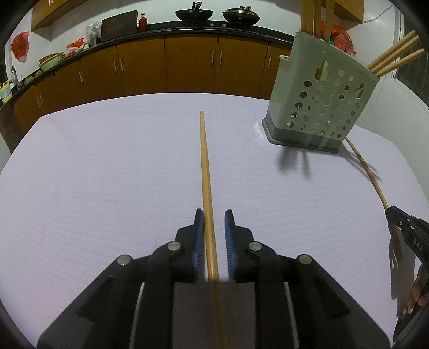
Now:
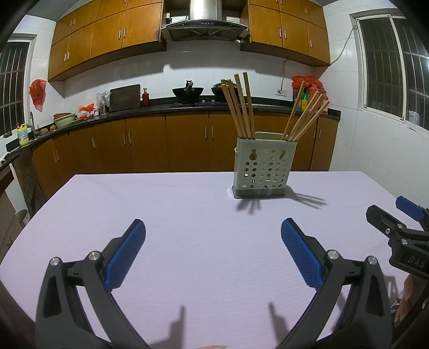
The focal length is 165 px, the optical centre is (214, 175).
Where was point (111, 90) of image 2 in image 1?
[103, 20]
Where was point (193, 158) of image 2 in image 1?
[196, 85]
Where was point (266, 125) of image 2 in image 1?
hidden
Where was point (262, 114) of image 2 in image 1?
[282, 47]
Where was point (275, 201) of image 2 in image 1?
[329, 159]
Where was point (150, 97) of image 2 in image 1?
[149, 22]
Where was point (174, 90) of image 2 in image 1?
[178, 12]
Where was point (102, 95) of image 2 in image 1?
[92, 27]
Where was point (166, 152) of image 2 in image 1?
[164, 78]
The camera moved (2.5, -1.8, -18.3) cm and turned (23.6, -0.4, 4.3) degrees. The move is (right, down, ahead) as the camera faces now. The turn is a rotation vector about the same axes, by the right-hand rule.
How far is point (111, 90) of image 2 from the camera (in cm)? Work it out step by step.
In image 1: (103, 20)
Lens distortion: too large to triangulate
Depth ≈ 155.8 cm
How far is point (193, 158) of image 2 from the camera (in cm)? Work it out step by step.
In image 1: (196, 85)
Lens distortion: too large to triangulate
Depth ≈ 154.0 cm
